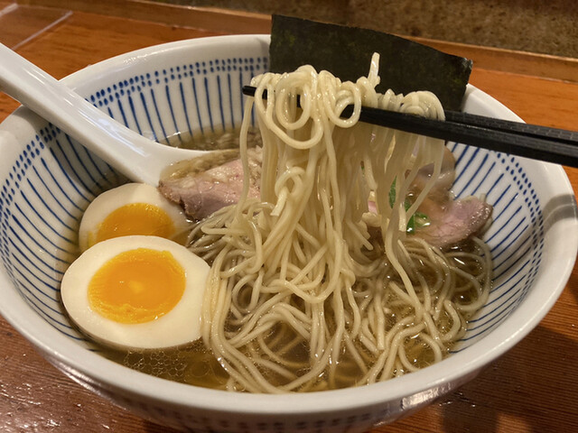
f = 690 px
**Report the longest visible dimension of the nori seaweed sheet at (358, 57). Tell me briefly.**
Somewhere around 4 inches.

**For the chashu pork slice at (211, 182) and the soft-boiled egg half at (136, 291), whose distance to the camera is larger? Tell me briefly.**
The more distant is the chashu pork slice.

**Please report the distance between the lens and the nori seaweed sheet at (358, 57). Tell me briefly.**
Around 12 inches.

